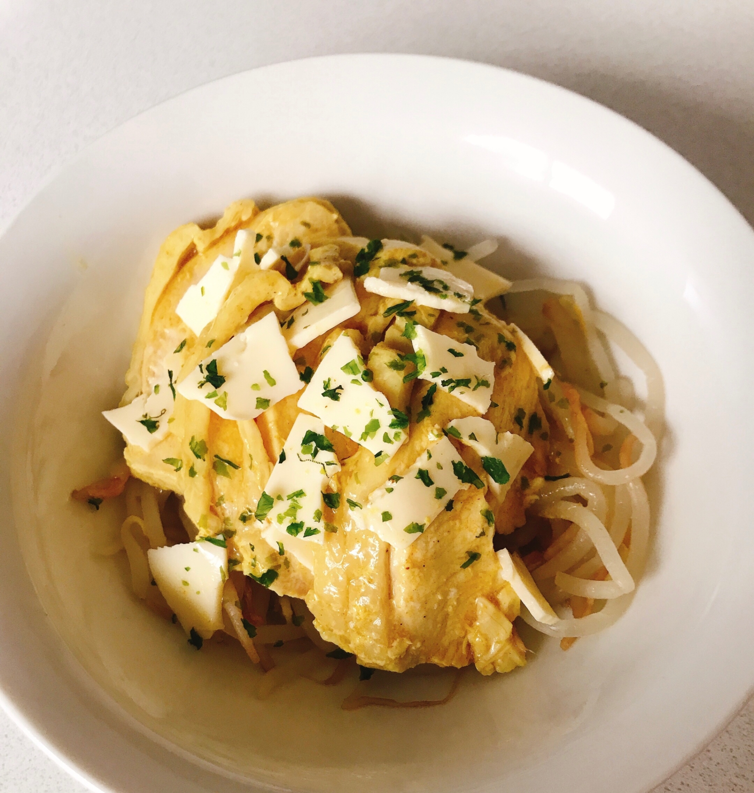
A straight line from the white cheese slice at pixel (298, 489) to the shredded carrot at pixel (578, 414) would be 73 mm long.
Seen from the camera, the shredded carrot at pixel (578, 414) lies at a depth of 234 mm.
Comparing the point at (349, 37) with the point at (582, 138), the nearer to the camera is the point at (582, 138).
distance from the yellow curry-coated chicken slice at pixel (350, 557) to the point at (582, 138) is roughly 109 mm
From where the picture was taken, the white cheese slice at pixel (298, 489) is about 211 mm away.
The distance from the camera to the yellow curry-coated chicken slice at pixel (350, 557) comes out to 212 mm.
